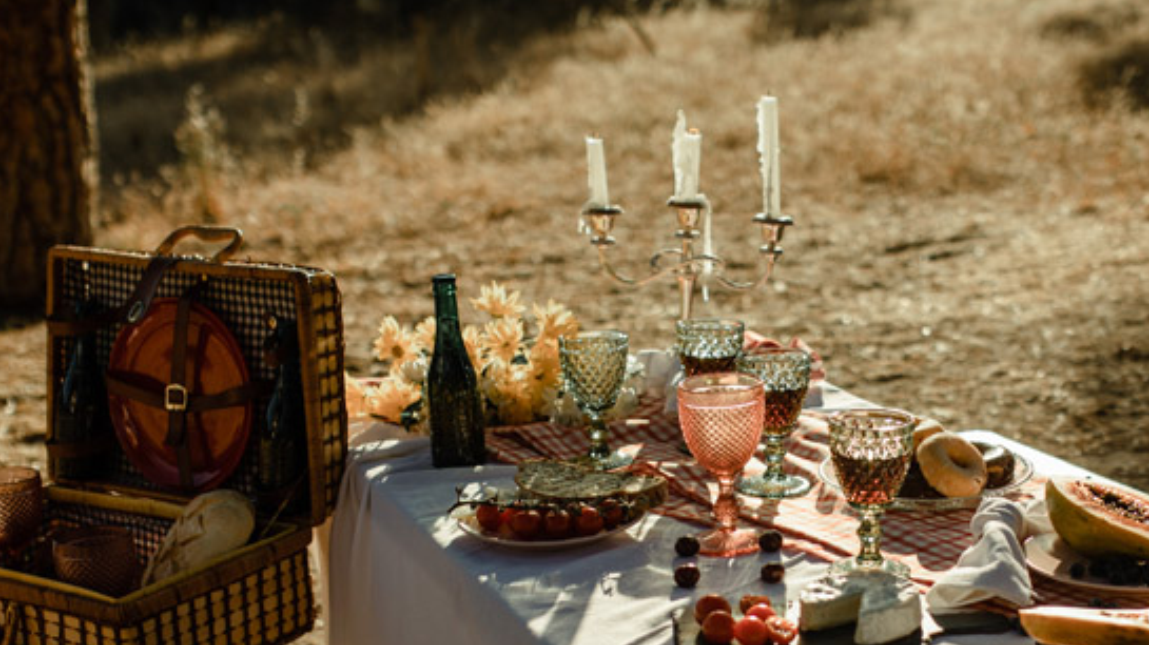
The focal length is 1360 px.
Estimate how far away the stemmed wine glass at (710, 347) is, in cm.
246.5
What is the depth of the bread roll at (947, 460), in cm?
230.1
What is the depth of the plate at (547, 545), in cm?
220.5
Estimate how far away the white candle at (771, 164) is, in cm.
243.3
